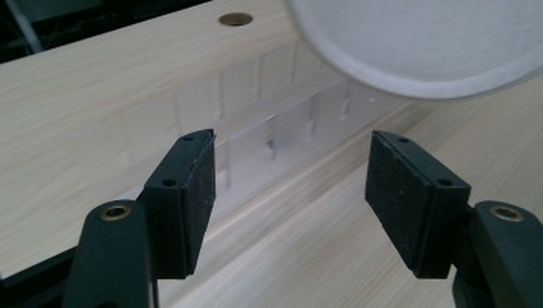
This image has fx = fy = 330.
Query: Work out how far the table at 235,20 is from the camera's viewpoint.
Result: around 0.474 metres
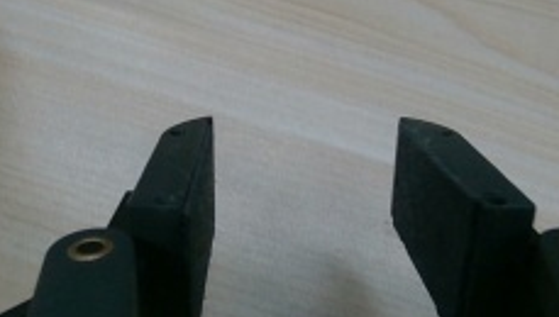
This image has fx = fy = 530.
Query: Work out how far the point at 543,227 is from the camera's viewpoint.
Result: around 0.135 metres
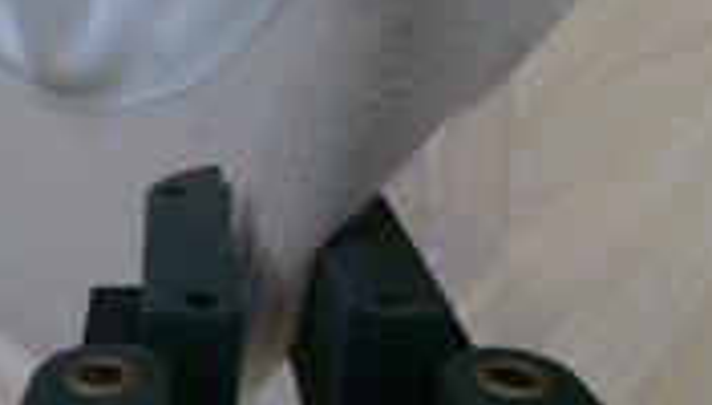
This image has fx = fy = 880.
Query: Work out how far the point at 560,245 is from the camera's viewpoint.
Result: around 0.295 metres
